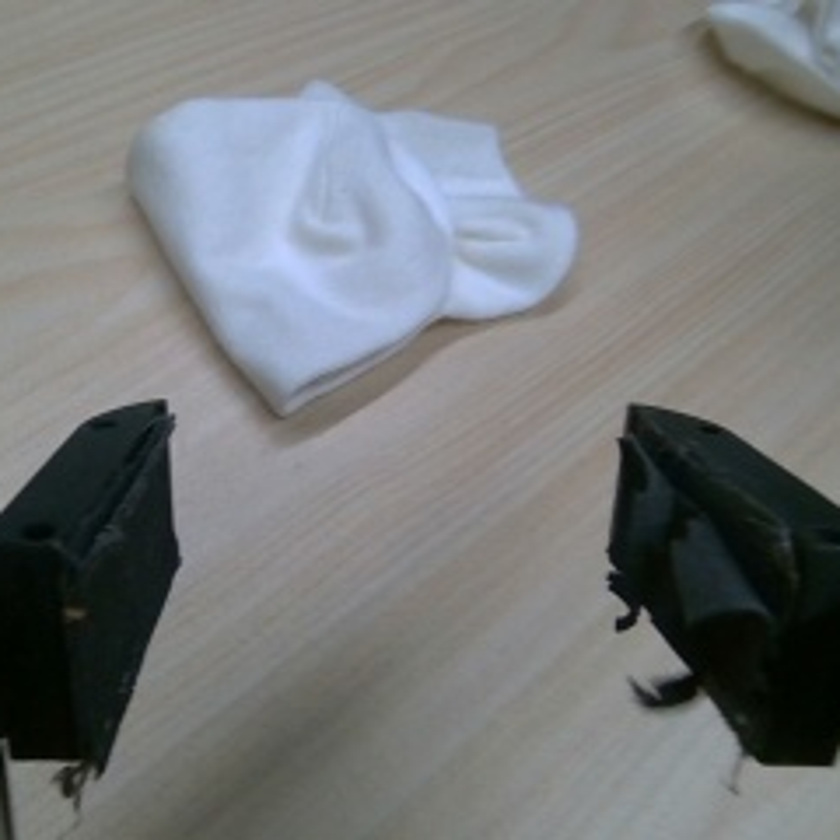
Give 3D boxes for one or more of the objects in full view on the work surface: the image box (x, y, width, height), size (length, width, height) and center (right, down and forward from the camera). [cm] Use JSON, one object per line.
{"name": "white folded cloth", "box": [130, 84, 448, 332], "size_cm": [10.4, 8.1, 1.8], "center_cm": [-1.4, -5.5, 19.6]}

